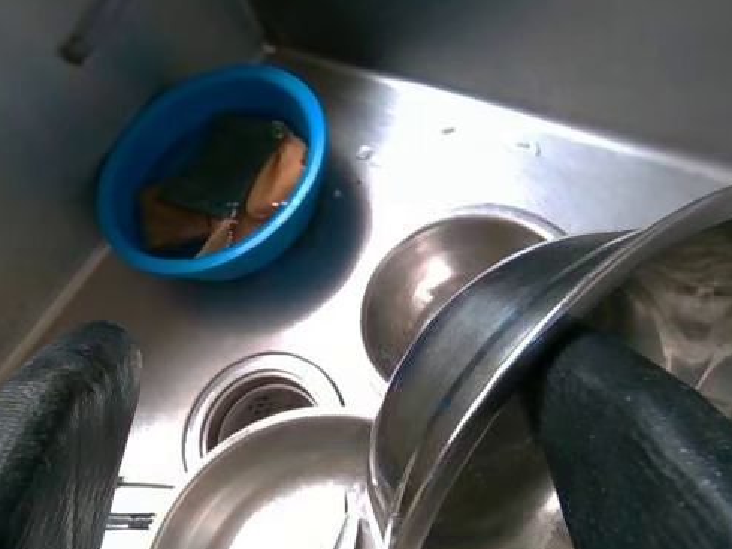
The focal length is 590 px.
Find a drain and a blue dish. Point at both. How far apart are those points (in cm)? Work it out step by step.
Drain: pixel (265, 386), depth ≈ 36.7 cm
Blue dish: pixel (269, 91), depth ≈ 38.8 cm
Difference in the image plane ≈ 19.0 cm
Depth difference = 38.8 - 36.7 = 2.1 cm
Straight-line distance = sqrt(difference in the image plane^2 + depth difference^2) = sqrt(19.0^2 + 2.1^2) = 19.1 cm
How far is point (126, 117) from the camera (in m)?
0.418
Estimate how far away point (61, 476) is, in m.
0.067
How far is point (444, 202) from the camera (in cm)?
36.9
